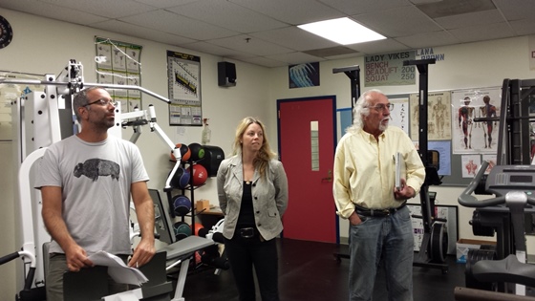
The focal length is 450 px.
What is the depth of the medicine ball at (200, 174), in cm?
497.7
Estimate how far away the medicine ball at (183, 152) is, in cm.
476.2
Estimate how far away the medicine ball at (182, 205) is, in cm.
475.4
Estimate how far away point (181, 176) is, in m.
4.762
